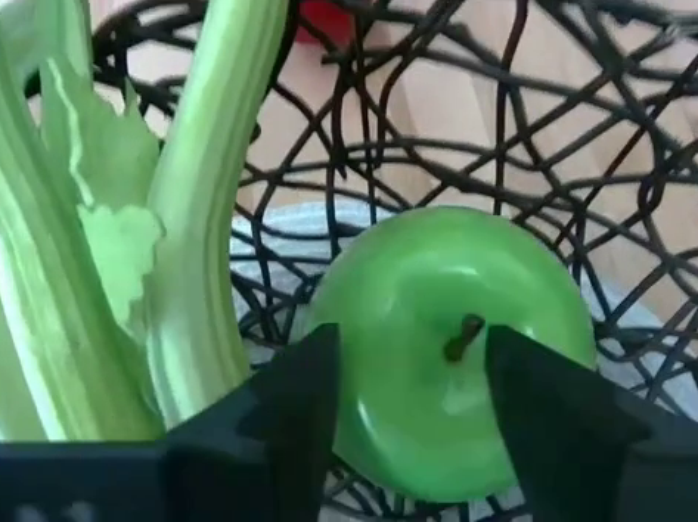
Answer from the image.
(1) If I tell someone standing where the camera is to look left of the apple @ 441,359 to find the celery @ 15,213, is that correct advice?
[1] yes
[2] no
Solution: 1
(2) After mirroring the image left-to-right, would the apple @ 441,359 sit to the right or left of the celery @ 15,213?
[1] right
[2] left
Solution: 2
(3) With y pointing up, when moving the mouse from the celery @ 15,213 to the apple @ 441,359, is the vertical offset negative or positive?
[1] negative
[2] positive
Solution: 1
